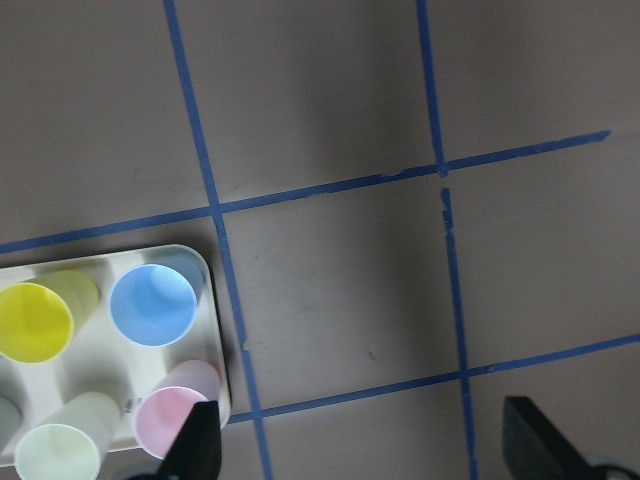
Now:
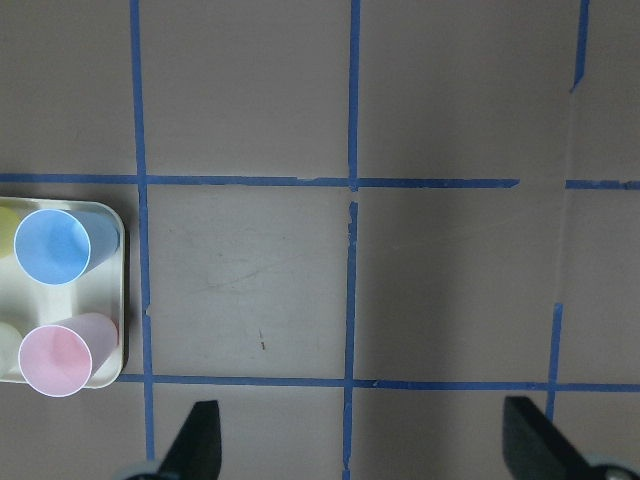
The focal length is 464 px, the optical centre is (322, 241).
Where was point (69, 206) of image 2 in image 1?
[142, 255]
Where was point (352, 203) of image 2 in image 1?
[443, 189]
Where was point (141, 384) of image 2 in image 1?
[251, 422]
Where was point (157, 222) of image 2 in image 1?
[239, 251]
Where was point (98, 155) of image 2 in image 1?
[162, 192]
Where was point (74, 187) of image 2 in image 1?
[143, 233]
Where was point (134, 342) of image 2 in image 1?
[236, 381]
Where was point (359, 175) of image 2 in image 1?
[447, 158]
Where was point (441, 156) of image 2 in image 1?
[528, 123]
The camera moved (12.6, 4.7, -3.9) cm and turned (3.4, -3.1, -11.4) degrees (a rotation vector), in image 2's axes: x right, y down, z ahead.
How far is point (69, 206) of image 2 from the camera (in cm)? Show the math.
Match in image 1: (142, 255)
Lens distortion: small
Corrected for the turn = (142, 255) rotated by (-3.4, 3.1, 11.4) degrees = (168, 249)
Parallax in x = 168 − 69 = 99 px
Pixels from centre = 168 − 322 = -154 px
Depth = (focal length × move right − pixels from centre × move ahead) / parallax = (464 × 12.6 − (-154) × (-3.9)) / 99 = (5846.4 − 600.6) / 99 = 5245.8 / 99 = 53.0 cm
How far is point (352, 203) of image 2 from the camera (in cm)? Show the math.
Match in image 1: (443, 189)
Lens distortion: small
Corrected for the turn = (443, 189) rotated by (-3.4, 3.1, 11.4) degrees = (475, 244)
Parallax in x = 475 − 352 = 123 px
Pixels from centre = 475 − 322 = 153 px
Depth = (focal length × move right − pixels from centre × move ahead) / parallax = (464 × 12.6 − 153 × (-3.9)) / 123 = (5846.4 − (-596.7)) / 123 = 6443.1 / 123 = 52.4 cm
